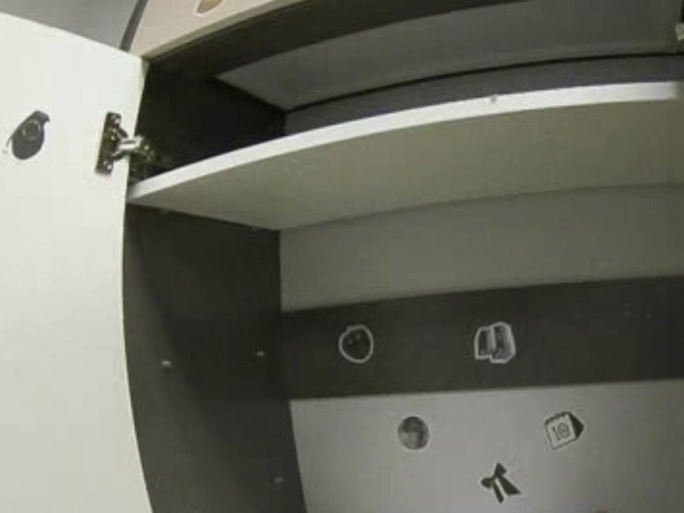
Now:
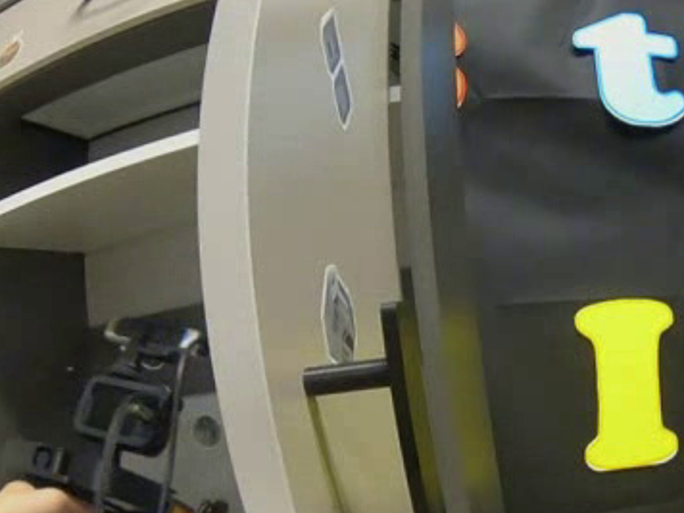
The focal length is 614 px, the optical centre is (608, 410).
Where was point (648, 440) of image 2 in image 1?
out of view
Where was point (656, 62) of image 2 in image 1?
out of view
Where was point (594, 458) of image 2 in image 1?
out of view
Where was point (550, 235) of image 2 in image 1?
out of view
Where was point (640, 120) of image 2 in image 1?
out of view
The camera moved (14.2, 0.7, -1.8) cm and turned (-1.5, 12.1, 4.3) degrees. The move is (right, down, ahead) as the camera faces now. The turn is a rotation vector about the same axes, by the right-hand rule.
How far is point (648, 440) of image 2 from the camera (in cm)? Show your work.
Match in image 1: out of view, so can't triangulate
Depth ≈ 109.4 cm
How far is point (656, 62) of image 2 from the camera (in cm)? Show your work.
Match in image 1: out of view, so can't triangulate
Depth ≈ 98.2 cm
